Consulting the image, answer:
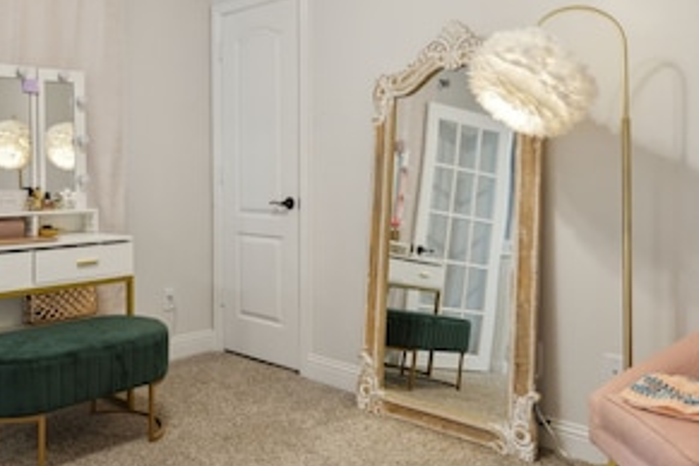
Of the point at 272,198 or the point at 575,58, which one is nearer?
the point at 575,58

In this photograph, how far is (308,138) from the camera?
3764 millimetres

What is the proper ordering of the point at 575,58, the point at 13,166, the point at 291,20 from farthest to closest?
the point at 291,20 → the point at 13,166 → the point at 575,58

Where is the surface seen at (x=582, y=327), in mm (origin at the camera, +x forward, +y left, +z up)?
(3013, -866, -351)

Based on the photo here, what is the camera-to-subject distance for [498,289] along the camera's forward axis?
3.11 m

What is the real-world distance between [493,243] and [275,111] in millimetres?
1468

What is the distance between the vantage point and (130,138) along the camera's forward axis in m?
3.79

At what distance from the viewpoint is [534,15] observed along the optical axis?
9.86ft

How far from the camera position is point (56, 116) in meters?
3.30

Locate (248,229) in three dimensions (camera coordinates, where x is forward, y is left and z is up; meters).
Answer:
(4.10, 0.61, 0.03)

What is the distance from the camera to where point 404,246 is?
3.35 metres

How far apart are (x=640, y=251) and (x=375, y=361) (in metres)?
1.22

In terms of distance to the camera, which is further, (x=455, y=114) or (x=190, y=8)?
(x=190, y=8)

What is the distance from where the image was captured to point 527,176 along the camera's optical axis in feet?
9.80

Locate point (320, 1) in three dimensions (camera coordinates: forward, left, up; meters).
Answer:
(3.66, 0.16, 1.23)

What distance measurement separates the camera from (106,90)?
3.56 metres

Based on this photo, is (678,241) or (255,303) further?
(255,303)

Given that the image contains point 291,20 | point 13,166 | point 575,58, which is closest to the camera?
point 575,58

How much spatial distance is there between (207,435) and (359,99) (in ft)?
5.73

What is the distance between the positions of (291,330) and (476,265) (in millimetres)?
1245

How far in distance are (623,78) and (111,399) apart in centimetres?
260

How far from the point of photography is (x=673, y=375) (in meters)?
2.42

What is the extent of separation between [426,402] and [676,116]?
151 cm
